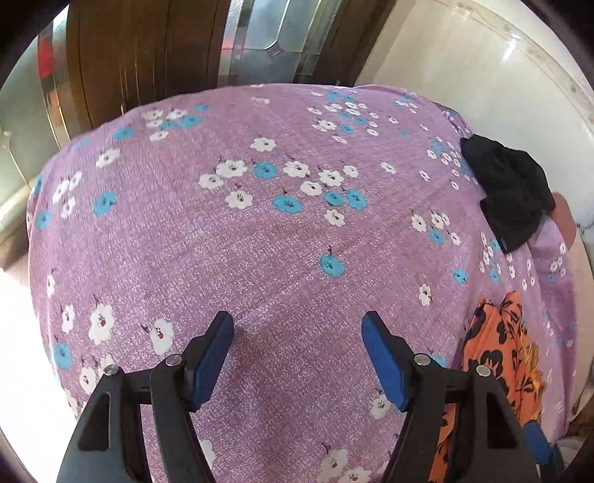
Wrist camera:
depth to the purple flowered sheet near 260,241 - 157 millimetres
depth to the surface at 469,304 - 198 millimetres
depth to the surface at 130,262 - 122 millimetres
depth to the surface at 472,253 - 240 millimetres
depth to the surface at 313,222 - 178 millimetres
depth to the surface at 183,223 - 145 millimetres
